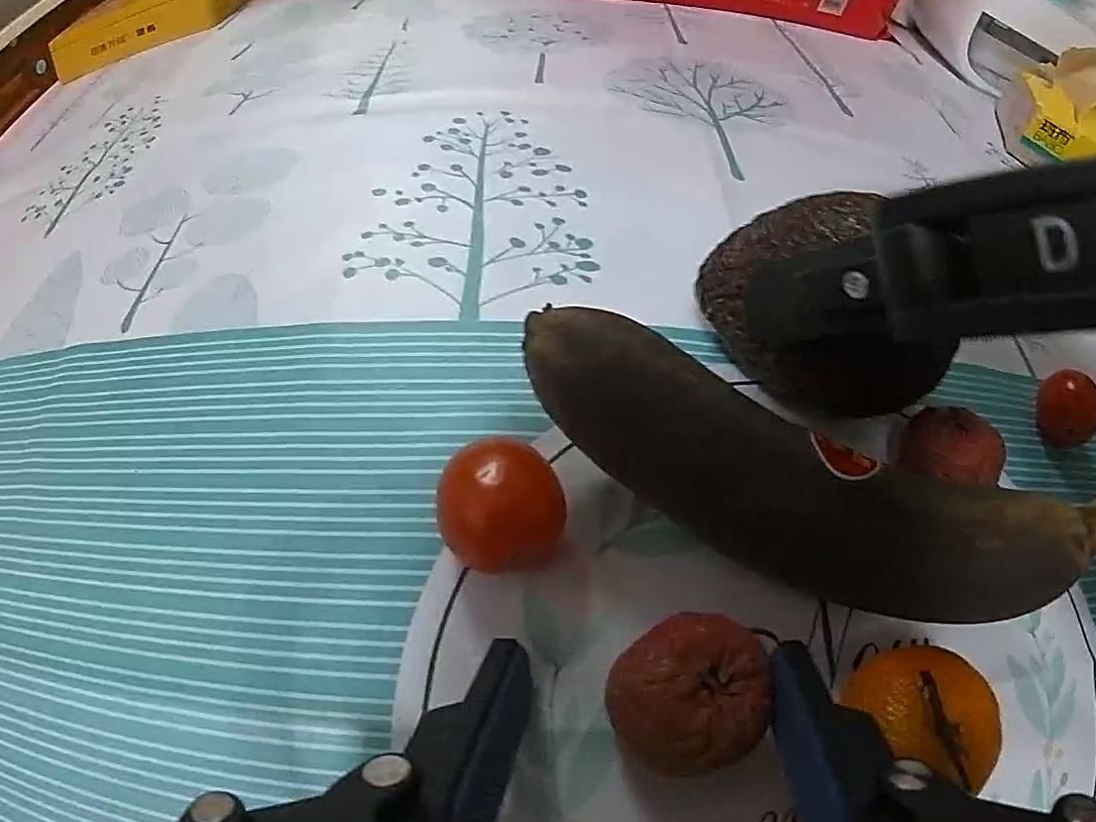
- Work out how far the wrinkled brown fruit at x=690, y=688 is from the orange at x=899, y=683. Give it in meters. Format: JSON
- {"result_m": 0.043}
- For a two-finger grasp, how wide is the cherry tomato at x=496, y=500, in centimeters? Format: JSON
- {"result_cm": 2.7}
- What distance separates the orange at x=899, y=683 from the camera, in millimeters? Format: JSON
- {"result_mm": 109}
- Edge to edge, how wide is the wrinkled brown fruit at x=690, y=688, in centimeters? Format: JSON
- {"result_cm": 3.1}
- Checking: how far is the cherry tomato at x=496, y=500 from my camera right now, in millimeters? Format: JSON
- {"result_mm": 117}
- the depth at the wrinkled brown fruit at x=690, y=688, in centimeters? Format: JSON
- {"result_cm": 10.4}
